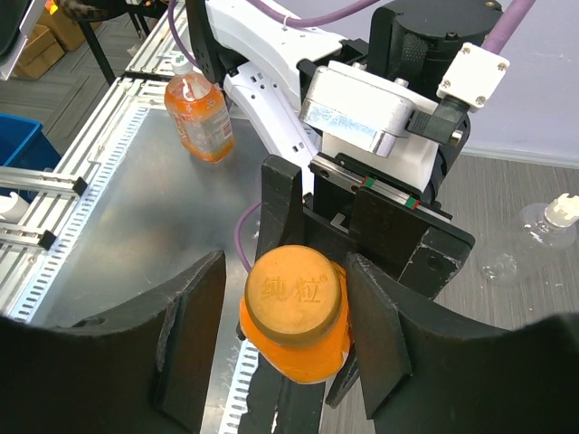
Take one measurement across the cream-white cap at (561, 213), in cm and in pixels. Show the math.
Real size ≈ 4.0 cm
Edge pixels: (561, 194), (561, 228)
Apparent size = 228 - 194 = 34 px
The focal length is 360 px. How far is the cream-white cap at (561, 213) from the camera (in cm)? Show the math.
Distance = focal length · real size / apparent size = 360 · 4.0 / 34 = 42.4 cm
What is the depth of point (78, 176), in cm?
65.7
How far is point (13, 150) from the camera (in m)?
1.38
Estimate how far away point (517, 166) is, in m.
0.66
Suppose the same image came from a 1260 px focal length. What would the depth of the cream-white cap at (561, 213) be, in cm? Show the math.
Distance = focal length · real size / apparent size = 1260 · 4.0 / 34 = 148.2 cm
